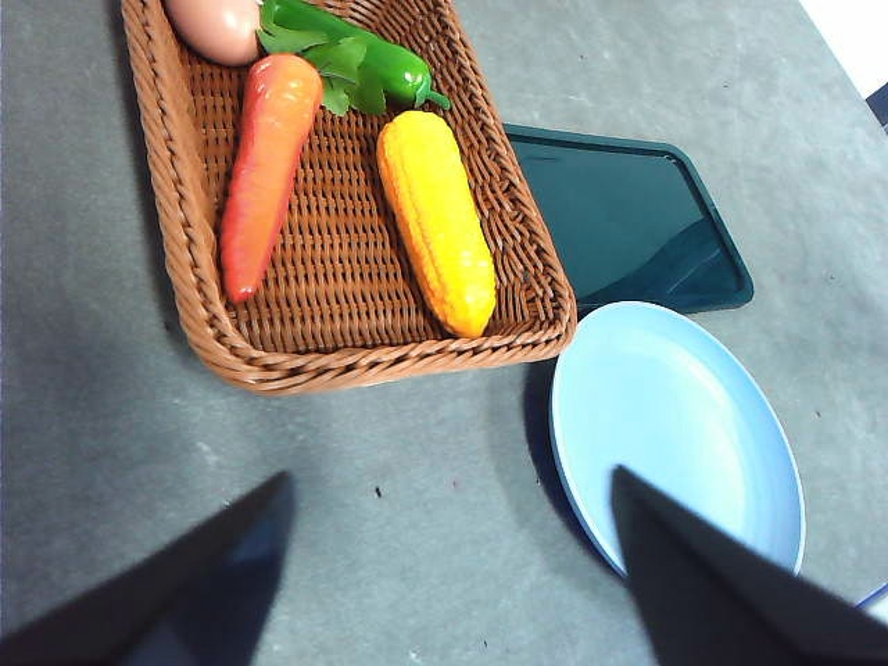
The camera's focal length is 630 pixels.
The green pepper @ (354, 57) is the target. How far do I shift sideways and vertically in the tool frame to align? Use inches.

2.3 in left, then 3.7 in up

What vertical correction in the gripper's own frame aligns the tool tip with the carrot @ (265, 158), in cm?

4.3 cm up

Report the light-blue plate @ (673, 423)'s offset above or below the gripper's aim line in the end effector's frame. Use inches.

5.3 in down

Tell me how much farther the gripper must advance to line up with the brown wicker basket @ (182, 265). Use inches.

5.2 in

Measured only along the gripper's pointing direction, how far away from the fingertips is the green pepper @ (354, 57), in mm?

297 mm

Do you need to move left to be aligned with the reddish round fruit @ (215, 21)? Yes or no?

yes

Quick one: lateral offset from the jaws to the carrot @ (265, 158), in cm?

9.4 cm left

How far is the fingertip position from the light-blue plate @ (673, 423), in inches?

13.4 in

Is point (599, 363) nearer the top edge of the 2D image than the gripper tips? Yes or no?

yes

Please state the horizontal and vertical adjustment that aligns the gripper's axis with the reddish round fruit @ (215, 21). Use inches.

5.0 in left, then 4.3 in up

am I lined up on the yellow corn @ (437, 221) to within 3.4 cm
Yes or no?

yes

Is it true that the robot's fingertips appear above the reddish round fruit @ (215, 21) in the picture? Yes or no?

no

